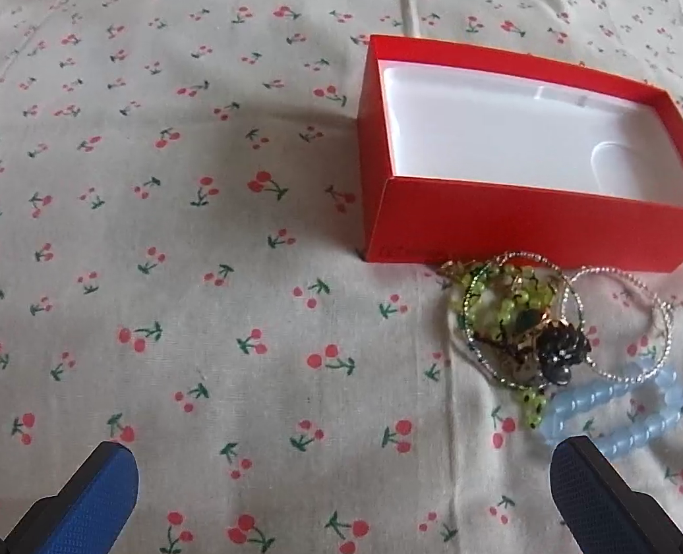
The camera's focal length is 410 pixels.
Prompt: I'd like the distance from the camera to the open red box at (536, 240). In millimetres, please.
Response: 203

Prompt: What distance separates the spot at pixel (18, 450) from the camera (millimetres)?
Response: 166

Prompt: I need the depth offset of the spot at pixel (546, 93) relative to the spot at pixel (292, 539), please. In millimetres, please.
Response: 72

Prompt: is the spot at pixel (93, 56) more distant from the lens than the spot at pixel (584, 186)
(Y/N)
Response: Y

Prompt: depth check: the spot at pixel (382, 367) beyond the spot at pixel (316, 33)? (Y/N)
Response: N

Prompt: Any idea how far the spot at pixel (18, 450) is from the open red box at (536, 240) (millimetres)?
Response: 247

Prompt: Work out how far the spot at pixel (93, 56) is from the spot at pixel (292, 539). In millimetres, please.
Response: 315

